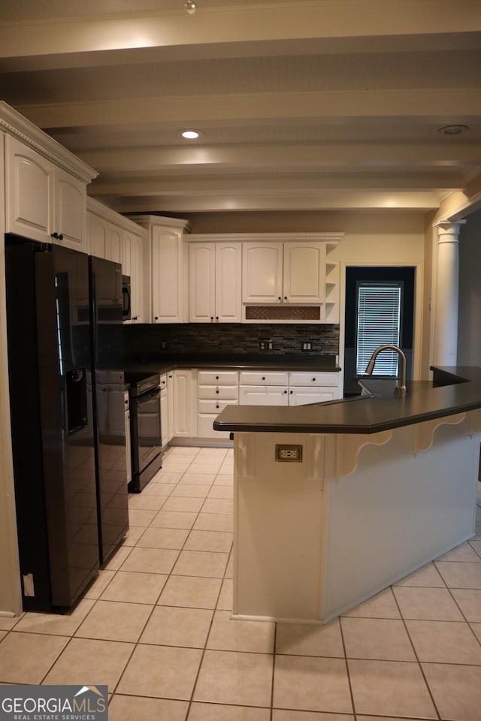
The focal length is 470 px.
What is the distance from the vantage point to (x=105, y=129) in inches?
110

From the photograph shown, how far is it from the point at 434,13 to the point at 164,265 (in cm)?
350

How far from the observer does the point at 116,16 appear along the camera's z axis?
2.01 metres

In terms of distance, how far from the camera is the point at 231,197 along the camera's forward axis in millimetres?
4371

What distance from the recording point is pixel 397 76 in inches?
95.0

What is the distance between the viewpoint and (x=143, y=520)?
3355mm

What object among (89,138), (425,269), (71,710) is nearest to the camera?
(71,710)

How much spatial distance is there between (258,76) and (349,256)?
314 cm

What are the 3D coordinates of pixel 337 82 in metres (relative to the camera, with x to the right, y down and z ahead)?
(0.51, -1.47, 2.46)

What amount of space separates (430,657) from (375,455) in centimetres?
87

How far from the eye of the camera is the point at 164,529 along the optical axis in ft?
10.5

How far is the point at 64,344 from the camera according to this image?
217 cm

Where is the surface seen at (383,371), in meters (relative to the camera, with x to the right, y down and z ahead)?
(1.80, 0.14, 5.88)

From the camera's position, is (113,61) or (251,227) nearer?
(113,61)

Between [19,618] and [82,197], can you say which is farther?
[82,197]

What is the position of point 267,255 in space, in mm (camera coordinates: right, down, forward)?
(296, -1132, 5043)

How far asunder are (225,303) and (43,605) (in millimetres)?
3499

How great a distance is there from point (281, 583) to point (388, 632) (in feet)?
1.70

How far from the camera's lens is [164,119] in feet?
8.83

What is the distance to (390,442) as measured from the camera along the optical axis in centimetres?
239

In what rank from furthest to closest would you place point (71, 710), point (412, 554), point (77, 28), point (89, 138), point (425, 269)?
1. point (425, 269)
2. point (89, 138)
3. point (412, 554)
4. point (77, 28)
5. point (71, 710)

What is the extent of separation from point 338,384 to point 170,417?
1.81 metres
